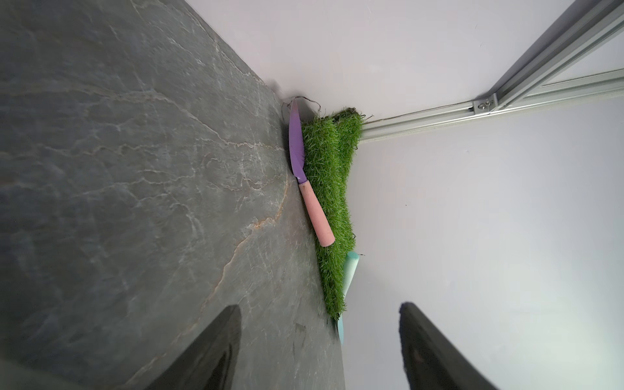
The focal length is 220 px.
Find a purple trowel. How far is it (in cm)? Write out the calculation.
Pixel: (295, 137)
Endpoints: (289, 118), (325, 246)
Size in pixels = √((325 - 289)² + (246 - 118)²) = 133 px
True size ≈ 18.8 cm
Distance from the camera = focal length · true size / size in pixels = 220 · 18.8 / 133 = 31.1 cm
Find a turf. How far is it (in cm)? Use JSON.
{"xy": [332, 133], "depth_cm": 34.1}
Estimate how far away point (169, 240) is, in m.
0.118
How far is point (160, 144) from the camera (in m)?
0.120
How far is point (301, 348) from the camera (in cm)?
27.4
